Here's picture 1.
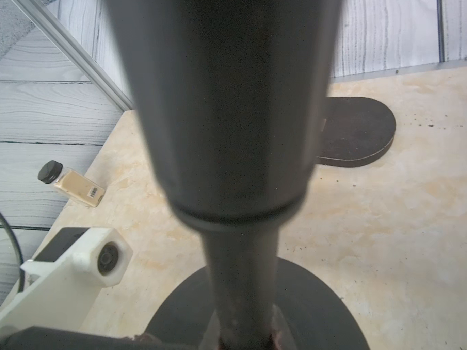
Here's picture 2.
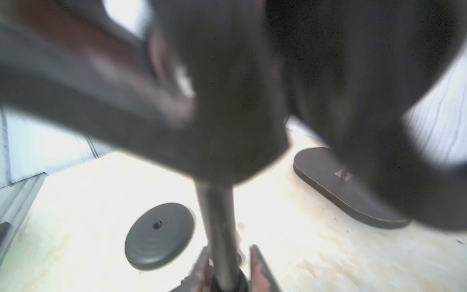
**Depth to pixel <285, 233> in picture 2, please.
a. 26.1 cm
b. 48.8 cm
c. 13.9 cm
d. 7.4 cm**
a

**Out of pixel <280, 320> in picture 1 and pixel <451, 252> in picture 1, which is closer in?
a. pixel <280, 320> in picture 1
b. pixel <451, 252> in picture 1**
a

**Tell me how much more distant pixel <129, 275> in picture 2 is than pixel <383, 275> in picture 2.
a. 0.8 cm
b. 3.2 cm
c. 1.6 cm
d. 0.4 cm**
b

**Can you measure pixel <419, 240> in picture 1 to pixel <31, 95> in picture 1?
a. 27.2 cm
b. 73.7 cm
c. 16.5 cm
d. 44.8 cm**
b

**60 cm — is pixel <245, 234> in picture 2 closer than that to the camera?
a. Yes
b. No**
a

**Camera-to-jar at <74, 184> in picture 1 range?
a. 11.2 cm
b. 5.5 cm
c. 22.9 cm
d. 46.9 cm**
d

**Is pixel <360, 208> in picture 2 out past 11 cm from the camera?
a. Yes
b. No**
a

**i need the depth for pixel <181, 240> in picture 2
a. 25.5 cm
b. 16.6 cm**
a

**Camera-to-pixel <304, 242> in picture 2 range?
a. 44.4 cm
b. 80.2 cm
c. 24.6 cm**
c

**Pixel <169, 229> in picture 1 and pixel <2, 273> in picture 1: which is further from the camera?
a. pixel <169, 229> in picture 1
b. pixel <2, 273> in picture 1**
b

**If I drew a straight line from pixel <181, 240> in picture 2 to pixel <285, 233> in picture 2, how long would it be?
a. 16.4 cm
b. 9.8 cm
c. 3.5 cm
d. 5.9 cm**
a

